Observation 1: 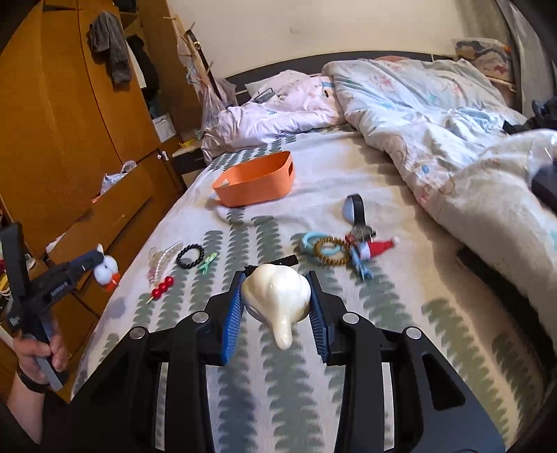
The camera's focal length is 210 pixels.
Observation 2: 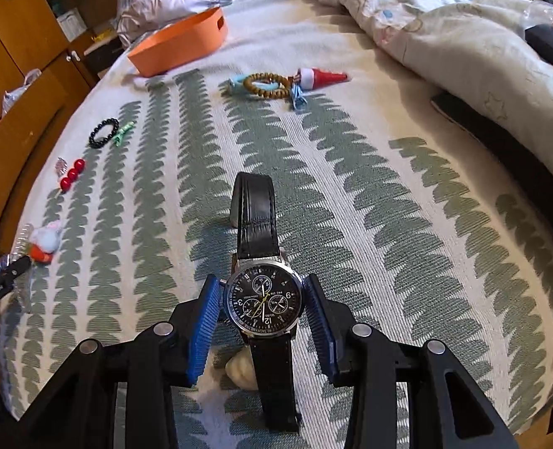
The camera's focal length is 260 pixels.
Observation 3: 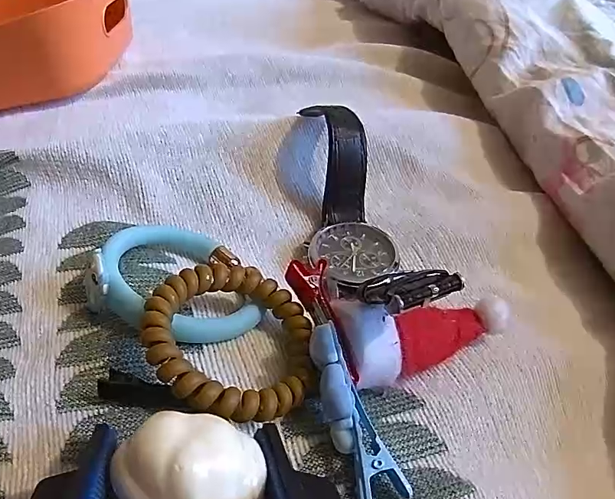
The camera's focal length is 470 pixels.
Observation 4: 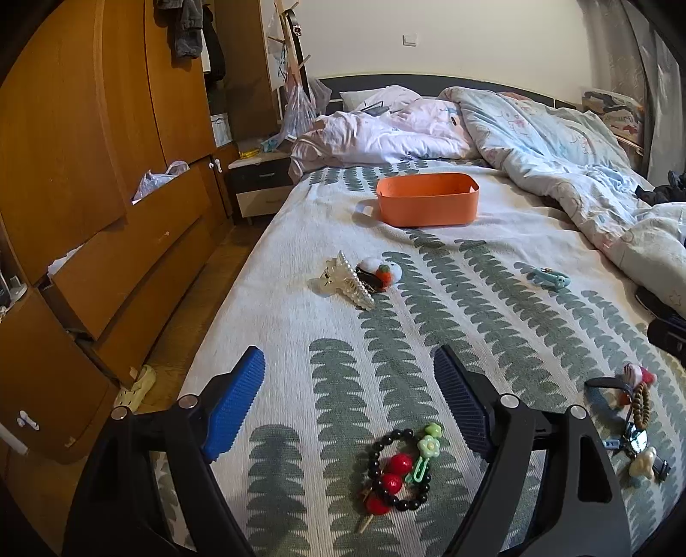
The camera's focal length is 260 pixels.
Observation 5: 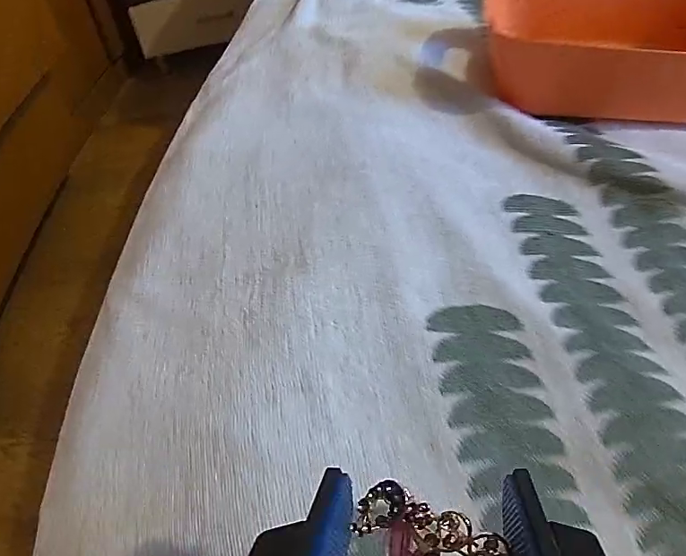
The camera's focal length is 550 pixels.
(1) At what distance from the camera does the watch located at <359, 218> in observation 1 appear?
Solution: ~13.8 inches
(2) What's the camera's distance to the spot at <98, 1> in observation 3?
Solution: ~10.0 inches
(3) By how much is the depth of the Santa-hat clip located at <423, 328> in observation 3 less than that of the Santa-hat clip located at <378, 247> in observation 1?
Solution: 5.1 inches
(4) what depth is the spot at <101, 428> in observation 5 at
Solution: ~10.2 inches
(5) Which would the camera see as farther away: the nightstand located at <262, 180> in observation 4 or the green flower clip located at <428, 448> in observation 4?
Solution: the nightstand
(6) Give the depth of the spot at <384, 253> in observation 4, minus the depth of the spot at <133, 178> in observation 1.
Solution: -23.9 inches
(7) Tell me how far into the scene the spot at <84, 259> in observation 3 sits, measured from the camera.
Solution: ~6.7 inches
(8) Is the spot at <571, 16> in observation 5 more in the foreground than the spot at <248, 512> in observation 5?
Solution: no
